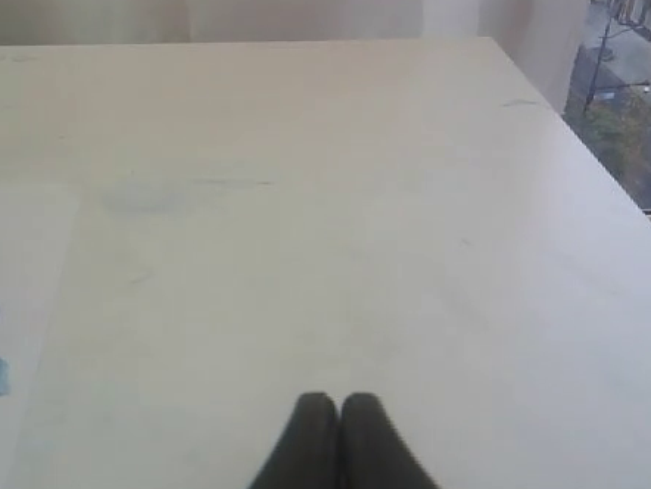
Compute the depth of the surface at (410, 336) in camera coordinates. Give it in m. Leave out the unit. 0.366
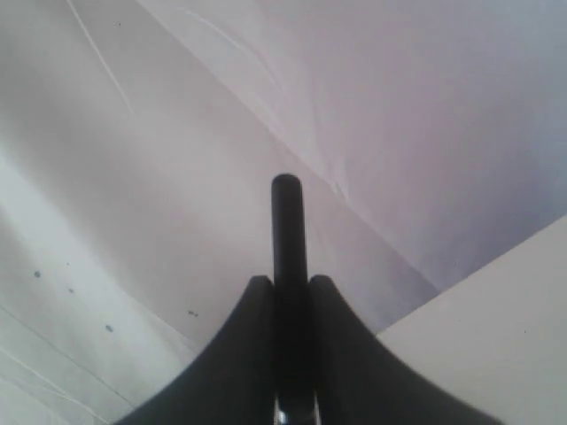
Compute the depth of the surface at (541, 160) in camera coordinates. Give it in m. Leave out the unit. 0.393
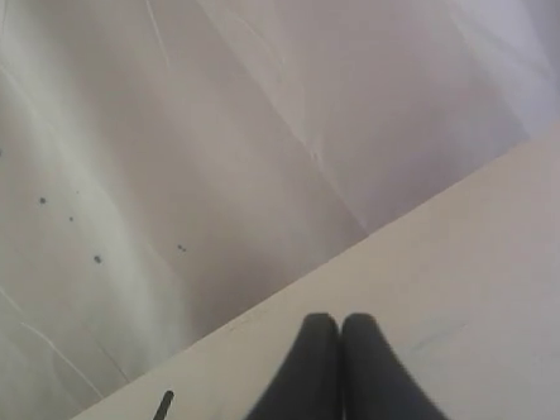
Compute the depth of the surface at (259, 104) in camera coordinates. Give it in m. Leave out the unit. 0.791
